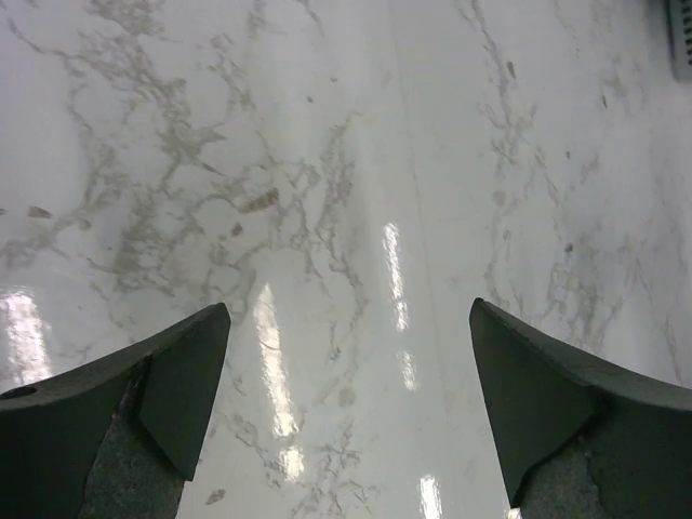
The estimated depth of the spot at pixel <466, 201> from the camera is 32.0 centimeters.
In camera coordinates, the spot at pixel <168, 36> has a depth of 22.1 centimeters.
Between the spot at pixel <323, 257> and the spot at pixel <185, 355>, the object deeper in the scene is the spot at pixel <323, 257>.
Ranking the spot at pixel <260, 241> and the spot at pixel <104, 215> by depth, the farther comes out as the spot at pixel <260, 241>.
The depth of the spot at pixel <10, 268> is 19.1 centimeters.
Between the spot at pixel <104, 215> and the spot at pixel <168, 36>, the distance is 10.0 centimeters.
